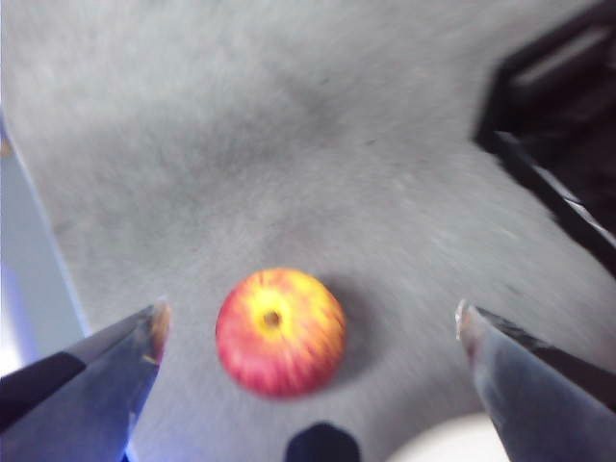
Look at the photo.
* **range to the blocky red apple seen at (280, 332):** 22.3 cm
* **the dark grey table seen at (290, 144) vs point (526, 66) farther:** the dark grey table seen at (290, 144)
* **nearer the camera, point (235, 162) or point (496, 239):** point (496, 239)
